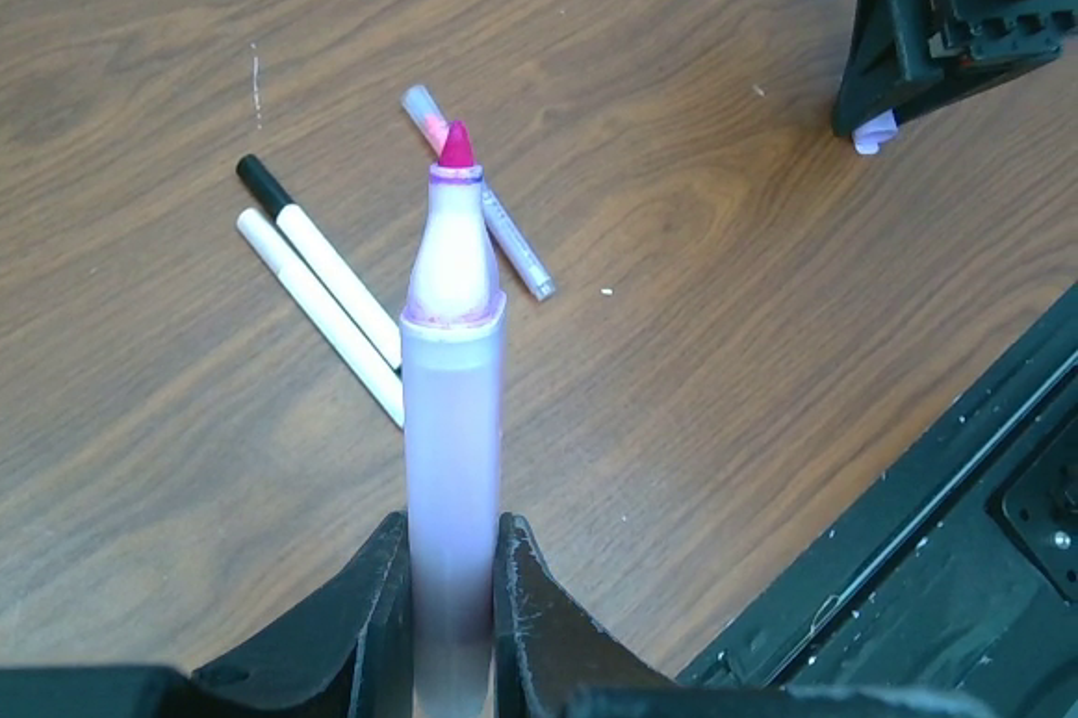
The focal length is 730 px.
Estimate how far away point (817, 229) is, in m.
0.398
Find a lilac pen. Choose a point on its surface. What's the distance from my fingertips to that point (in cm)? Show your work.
Where the fingertips would meet: pixel (456, 528), depth ≈ 14.8 cm
Lilac pen: pixel (453, 318), depth ≈ 9.6 cm
Forward = object depth − fingertip depth = 9.6 − 14.8 = -5.2 cm
Right of the fingertips ≈ 0.3 cm
Down from the fingertips ≈ -3.6 cm
Total distance = √(forward² + right² + down²) = √((-5.2)² + 0.3² + (-3.6)²) = 6.3 cm
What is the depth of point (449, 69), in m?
0.364
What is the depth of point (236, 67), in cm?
33.7
